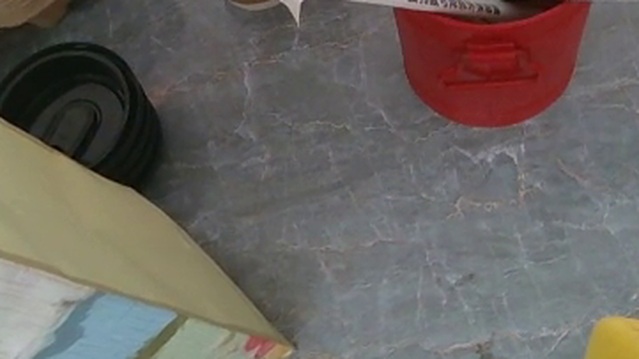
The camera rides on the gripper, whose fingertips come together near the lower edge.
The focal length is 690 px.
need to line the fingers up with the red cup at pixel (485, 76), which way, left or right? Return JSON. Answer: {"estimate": "right"}
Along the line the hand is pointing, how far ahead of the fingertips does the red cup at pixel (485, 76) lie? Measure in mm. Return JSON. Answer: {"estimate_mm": 202}
